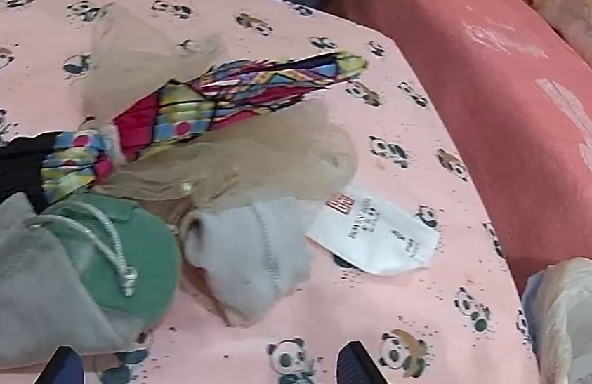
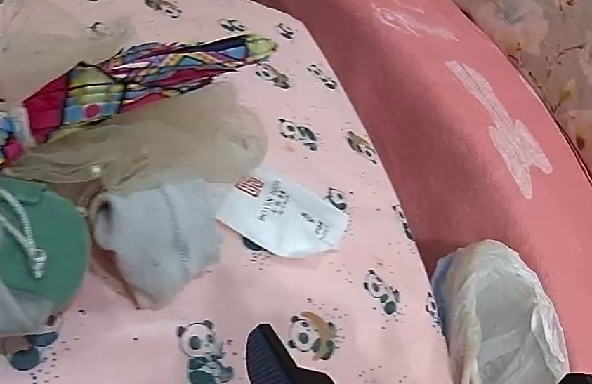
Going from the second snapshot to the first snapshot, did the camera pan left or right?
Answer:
left
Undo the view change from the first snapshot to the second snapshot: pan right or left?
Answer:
left
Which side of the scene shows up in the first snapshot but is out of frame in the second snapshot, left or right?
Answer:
left
